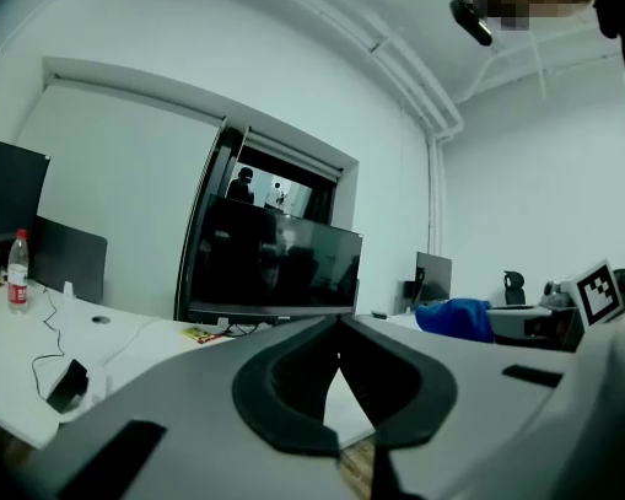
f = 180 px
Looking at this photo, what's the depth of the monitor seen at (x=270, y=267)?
~62.0 cm
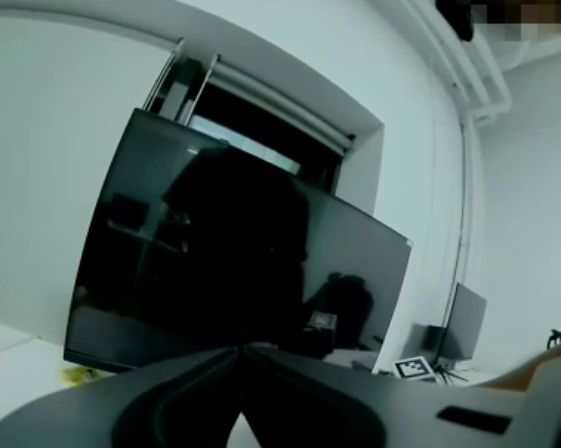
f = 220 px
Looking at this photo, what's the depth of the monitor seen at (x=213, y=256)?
~29.5 cm
